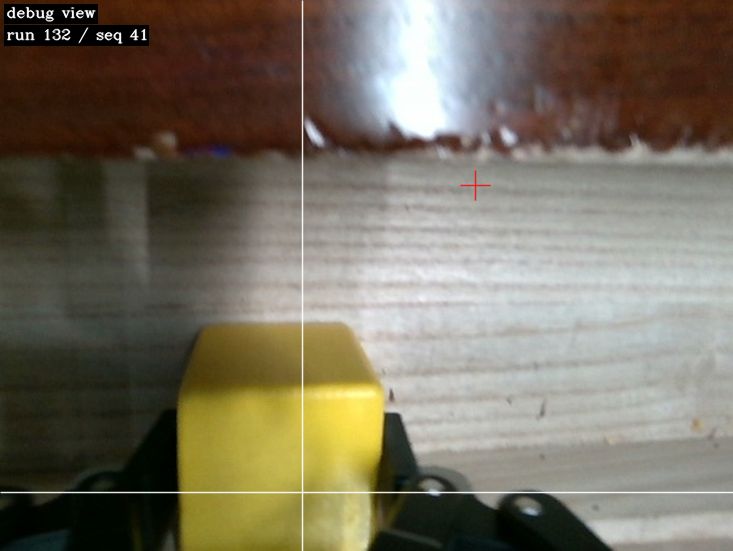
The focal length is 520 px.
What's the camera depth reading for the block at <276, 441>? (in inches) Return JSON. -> {"value_in": 4.8}
